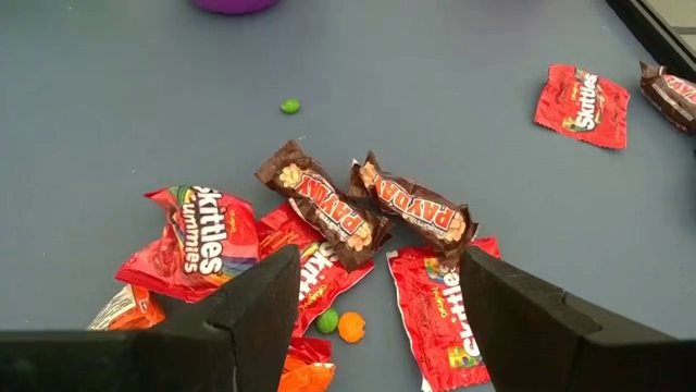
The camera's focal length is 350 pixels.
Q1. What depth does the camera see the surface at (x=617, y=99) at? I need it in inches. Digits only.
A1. 12.1

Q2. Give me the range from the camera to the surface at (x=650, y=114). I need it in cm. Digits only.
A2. 31.6

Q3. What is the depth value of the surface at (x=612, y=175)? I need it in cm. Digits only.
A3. 27.6

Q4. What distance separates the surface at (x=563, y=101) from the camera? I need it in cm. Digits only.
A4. 30.4

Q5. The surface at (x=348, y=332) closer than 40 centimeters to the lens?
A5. Yes.

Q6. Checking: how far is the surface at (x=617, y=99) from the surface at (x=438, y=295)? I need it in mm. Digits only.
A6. 252

